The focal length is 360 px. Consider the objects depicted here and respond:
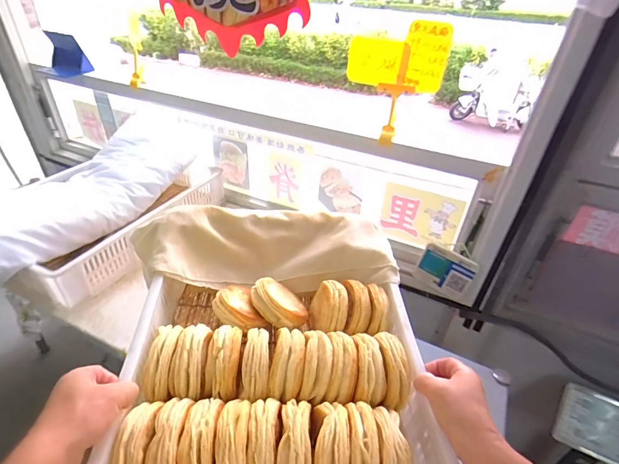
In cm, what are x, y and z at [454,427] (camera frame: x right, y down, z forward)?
(17.2, 23.2, 42.5)

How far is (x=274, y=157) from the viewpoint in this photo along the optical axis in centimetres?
114.8

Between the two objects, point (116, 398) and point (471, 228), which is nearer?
point (116, 398)

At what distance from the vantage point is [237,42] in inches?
39.63

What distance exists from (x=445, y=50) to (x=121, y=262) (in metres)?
0.951

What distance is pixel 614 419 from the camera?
3.165 ft

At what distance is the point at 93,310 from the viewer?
33.55 inches

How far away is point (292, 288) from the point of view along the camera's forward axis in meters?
0.699

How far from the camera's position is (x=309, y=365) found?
50.5cm

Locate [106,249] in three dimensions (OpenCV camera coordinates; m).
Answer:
(-0.512, 0.044, 0.902)

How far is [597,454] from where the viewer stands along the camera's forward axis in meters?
0.953

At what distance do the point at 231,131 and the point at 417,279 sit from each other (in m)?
0.749

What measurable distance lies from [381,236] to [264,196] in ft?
1.994

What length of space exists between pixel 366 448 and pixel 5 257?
0.804m

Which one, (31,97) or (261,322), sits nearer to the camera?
(261,322)

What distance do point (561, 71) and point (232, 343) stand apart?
0.755 m

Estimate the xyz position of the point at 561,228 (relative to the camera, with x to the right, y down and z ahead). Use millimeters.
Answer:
(598, -8, 850)

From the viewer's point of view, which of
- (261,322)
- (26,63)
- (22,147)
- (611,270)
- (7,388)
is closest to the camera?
(261,322)

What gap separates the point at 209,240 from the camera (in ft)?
2.248

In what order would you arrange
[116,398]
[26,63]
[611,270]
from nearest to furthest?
[116,398] < [611,270] < [26,63]

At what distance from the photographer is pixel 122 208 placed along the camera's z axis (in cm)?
98.9

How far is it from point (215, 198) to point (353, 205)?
1.590ft

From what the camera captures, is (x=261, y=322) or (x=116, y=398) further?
(x=261, y=322)
